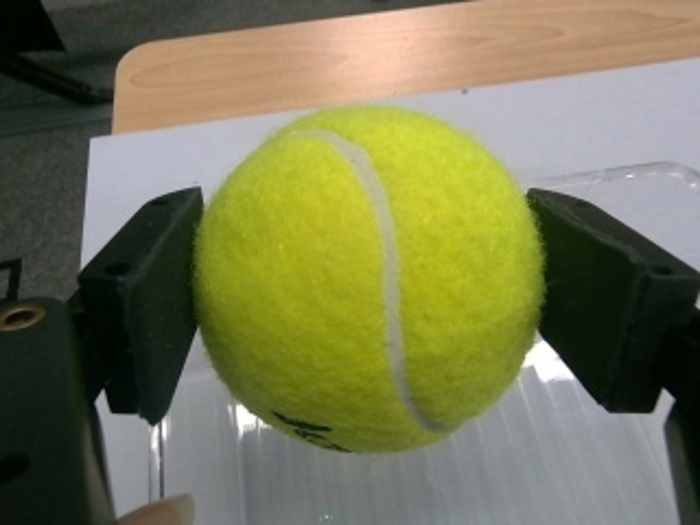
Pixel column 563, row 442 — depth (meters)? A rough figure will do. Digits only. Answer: 0.18
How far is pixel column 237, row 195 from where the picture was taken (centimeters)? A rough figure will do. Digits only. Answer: 9
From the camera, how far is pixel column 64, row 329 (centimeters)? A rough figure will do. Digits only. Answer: 7
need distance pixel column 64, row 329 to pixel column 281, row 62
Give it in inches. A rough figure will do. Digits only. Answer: 11
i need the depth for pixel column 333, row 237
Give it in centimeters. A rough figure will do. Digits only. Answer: 8
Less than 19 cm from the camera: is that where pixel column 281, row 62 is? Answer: No
